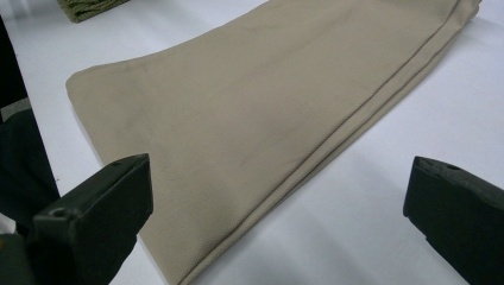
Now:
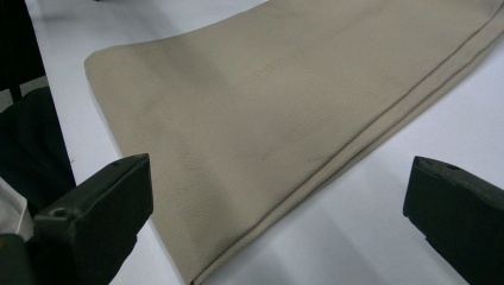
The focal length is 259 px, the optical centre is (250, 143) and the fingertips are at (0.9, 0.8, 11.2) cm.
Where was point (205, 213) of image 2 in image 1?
[188, 220]
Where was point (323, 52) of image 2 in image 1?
[295, 62]
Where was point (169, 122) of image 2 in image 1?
[151, 136]
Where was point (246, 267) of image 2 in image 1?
[229, 268]
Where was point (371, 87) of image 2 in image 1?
[339, 91]
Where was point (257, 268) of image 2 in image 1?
[239, 269]
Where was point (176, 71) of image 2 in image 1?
[156, 87]
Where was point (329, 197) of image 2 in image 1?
[307, 196]
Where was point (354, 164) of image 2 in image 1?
[327, 164]
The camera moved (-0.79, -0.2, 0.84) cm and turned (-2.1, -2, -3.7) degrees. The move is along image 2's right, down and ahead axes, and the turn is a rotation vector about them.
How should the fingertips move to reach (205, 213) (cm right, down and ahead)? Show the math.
Same point in image 1: (188, 220)
Lens distortion: small, but the point shifts too little to triangulate reliably
Depth by eye ≈ 13.3 cm
Right of the camera = (x - centre x) * depth / focal length = (205 - 250) * 13.3 / 259 = -2.3 cm
Down from the camera = (y - centre y) * depth / focal length = (213 - 143) * 13.3 / 259 = 3.6 cm
Offset = (right, down, depth) - fingertips = (-2.3, 3.6, 13.3) - (0.9, 0.8, 11.2) = (-3.2, 2.8, 2.1) cm
Would the fingertips close on that exact spot? no
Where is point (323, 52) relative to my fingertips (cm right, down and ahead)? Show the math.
Same point in image 1: (295, 62)
Lens distortion: small, but the point shifts too little to triangulate reliably
Depth by eye ≈ 19.1 cm
Right of the camera = (x - centre x) * depth / focal length = (323 - 250) * 19.1 / 259 = 5.4 cm
Down from the camera = (y - centre y) * depth / focal length = (52 - 143) * 19.1 / 259 = -6.7 cm
Offset = (right, down, depth) - fingertips = (5.4, -6.7, 19.1) - (0.9, 0.8, 11.2) = (4.5, -7.5, 7.9) cm
Would the fingertips close on that exact spot? no
